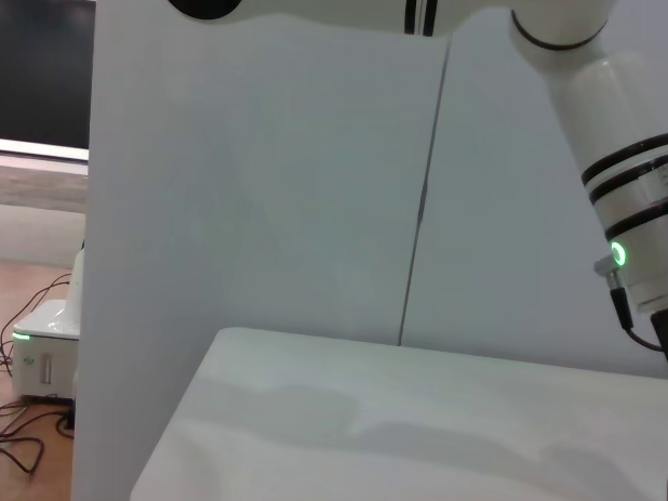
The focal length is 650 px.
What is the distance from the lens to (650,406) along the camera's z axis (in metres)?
0.74

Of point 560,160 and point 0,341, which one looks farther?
point 0,341

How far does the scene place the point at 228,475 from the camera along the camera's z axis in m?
0.48

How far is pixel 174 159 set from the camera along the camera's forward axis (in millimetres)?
747

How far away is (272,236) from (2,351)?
5.960 ft

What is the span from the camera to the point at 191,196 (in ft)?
2.49

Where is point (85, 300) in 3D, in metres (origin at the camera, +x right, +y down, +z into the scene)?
(-0.296, 0.060, 0.789)

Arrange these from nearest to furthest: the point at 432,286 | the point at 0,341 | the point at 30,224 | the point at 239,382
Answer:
1. the point at 239,382
2. the point at 432,286
3. the point at 0,341
4. the point at 30,224

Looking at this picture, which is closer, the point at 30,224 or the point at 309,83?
the point at 309,83

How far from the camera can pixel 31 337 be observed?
6.165 ft

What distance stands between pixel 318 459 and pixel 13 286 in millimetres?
2626

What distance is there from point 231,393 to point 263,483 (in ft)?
0.49

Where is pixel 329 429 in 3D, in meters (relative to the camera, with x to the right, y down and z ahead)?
(-0.004, 0.156, 0.574)

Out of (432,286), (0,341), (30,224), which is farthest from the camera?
(30,224)

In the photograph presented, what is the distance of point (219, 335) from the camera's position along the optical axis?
0.76 m

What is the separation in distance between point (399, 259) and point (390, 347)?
0.11 meters

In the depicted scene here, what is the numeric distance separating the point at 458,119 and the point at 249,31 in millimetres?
254

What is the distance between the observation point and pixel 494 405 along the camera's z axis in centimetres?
67.6

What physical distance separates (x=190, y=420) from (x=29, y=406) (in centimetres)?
170.1

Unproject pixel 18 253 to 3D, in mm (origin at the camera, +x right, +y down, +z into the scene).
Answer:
(-1466, 15, 3088)

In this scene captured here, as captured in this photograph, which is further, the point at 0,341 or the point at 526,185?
the point at 0,341

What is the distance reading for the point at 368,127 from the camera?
2.463 feet

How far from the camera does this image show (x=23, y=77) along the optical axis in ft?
11.71
